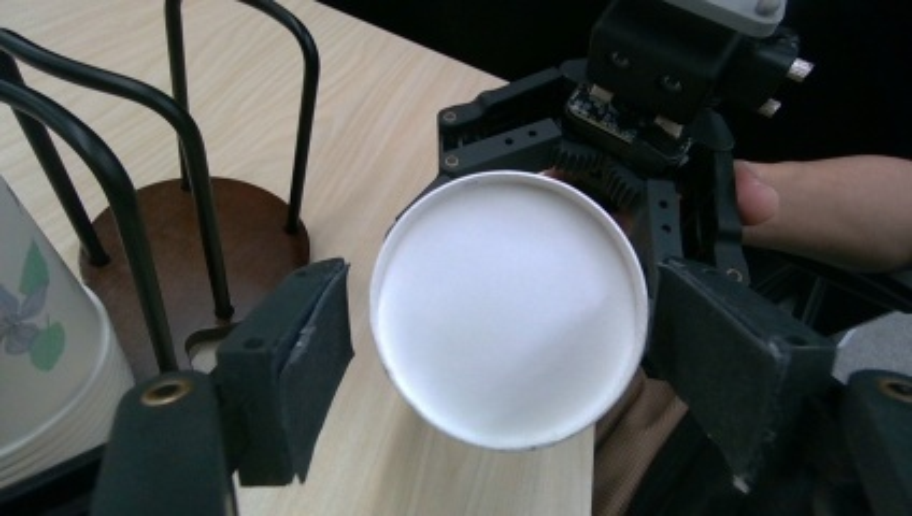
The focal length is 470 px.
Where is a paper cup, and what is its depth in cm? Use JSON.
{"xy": [510, 314], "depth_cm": 9.2}
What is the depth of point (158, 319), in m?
0.16
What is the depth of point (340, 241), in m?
0.29
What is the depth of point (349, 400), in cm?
22.5
